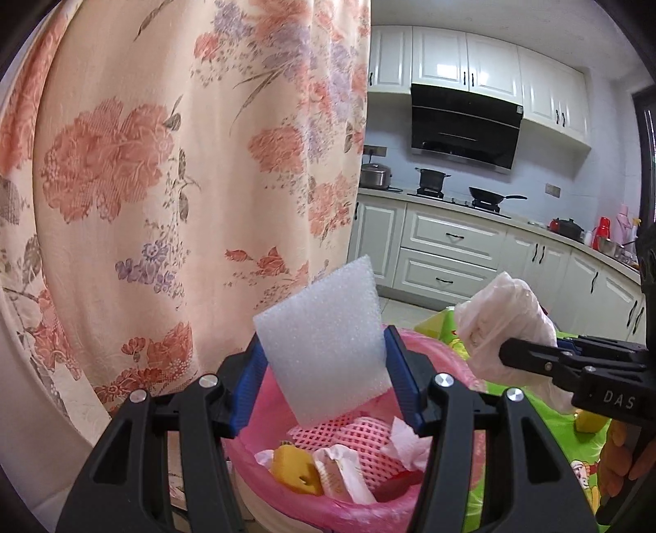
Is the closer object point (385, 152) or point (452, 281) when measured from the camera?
point (452, 281)

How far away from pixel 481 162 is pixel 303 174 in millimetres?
2105

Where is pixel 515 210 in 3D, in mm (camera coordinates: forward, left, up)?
(1708, -1641, 523)

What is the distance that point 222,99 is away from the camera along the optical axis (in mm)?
219

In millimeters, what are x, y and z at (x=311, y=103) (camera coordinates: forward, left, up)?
(363, 26, 284)

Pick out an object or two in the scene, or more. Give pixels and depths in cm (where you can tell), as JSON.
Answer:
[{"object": "pink-lined trash bin", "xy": [263, 414], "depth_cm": 26.9}, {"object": "flowered curtain", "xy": [144, 185], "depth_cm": 14.5}, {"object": "pink foam net", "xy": [361, 443]}, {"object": "white foam block", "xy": [324, 345], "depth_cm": 9.8}, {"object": "wrapper", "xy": [340, 476], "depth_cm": 17.7}, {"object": "crumpled tissue", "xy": [406, 447], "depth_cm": 20.5}]

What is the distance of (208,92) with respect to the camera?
0.644ft

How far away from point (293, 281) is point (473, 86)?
203.9 cm

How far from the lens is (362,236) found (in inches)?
72.13

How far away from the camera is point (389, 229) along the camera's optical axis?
173.4 centimetres

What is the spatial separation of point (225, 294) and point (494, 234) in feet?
5.585

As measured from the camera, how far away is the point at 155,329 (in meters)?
0.179

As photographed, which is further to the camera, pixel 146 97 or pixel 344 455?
pixel 344 455

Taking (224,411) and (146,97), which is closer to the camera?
(224,411)

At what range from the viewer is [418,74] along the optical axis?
1.434 metres

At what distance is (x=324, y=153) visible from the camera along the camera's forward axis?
17.34 inches

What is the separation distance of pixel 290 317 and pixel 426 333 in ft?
1.761

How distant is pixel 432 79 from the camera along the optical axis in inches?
55.37
